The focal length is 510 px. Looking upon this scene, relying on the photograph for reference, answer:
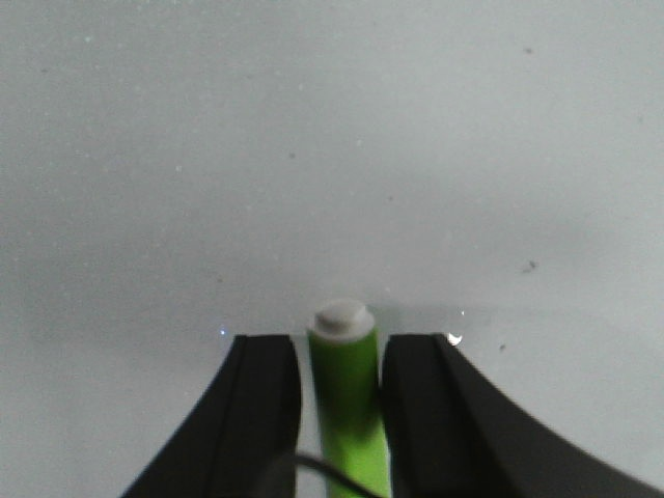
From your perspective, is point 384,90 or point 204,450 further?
point 384,90

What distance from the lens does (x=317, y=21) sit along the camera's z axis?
10.8 cm

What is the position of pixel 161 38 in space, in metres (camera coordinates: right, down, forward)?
(-0.035, -0.041, 0.108)

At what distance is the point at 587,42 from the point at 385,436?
9.6 cm

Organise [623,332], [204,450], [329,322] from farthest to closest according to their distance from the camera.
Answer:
1. [623,332]
2. [329,322]
3. [204,450]

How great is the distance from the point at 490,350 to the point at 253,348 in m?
0.061

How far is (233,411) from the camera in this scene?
0.086m

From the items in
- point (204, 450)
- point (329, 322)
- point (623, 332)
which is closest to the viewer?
point (204, 450)

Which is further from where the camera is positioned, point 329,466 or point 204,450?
point 329,466

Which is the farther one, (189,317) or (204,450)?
(189,317)

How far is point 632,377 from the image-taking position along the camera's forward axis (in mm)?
132

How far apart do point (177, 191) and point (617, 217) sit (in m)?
0.102

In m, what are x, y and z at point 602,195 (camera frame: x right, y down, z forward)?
(0.063, -0.010, 0.119)

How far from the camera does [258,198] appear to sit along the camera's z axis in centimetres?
11.7

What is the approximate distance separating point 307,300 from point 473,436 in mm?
54

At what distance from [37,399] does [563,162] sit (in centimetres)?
13.9

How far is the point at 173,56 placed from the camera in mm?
109

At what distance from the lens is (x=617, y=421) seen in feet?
0.443

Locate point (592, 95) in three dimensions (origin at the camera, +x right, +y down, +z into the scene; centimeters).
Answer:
(5.8, -3.1, 11.3)

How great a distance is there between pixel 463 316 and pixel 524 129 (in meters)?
0.046

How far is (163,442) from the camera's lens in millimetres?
133

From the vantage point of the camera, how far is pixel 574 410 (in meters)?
0.134

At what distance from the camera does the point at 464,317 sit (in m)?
0.126
